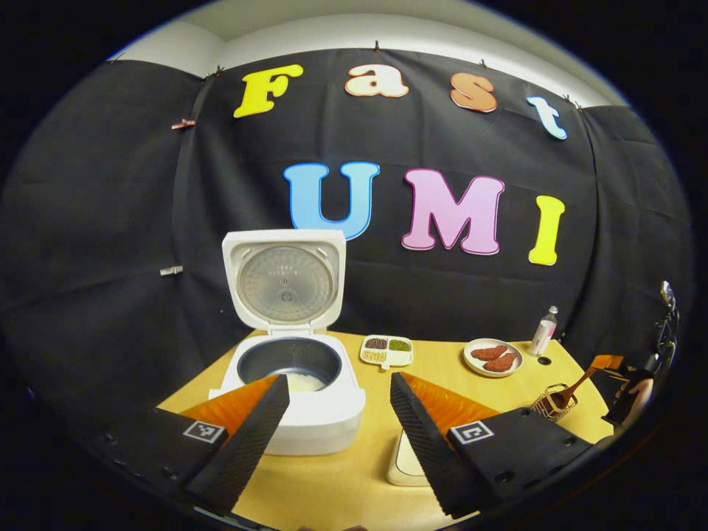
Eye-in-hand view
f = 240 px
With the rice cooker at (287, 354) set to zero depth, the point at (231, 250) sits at -9.6 cm.
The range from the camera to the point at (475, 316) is 81.1 cm.
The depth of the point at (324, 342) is 48.5 cm.
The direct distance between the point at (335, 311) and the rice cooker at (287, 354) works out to 16.4 cm.
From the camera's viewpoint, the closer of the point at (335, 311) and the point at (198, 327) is the point at (335, 311).
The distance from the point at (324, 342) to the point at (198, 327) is 74.4 cm.
